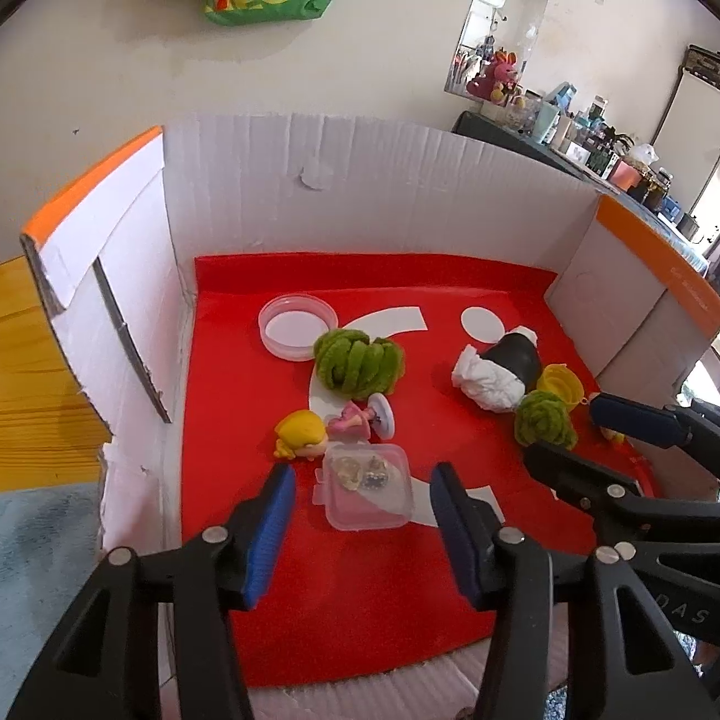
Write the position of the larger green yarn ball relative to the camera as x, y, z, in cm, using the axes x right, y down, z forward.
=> [-0.1, -0.9, 14.5]
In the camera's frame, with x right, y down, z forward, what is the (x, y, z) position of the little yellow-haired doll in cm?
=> [-2.3, 2.0, 12.8]
